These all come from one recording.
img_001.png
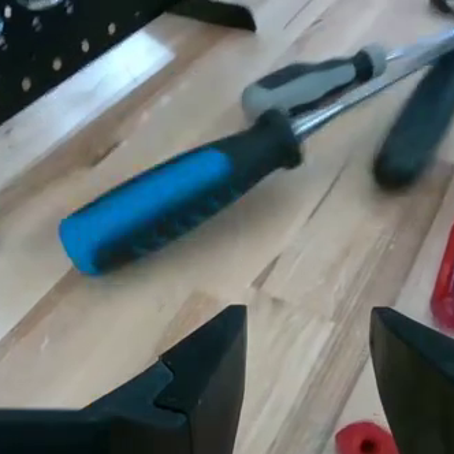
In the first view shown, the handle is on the left.
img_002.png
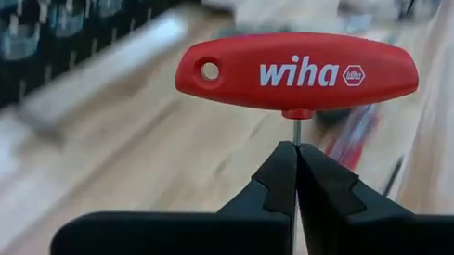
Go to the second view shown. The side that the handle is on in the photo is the right.
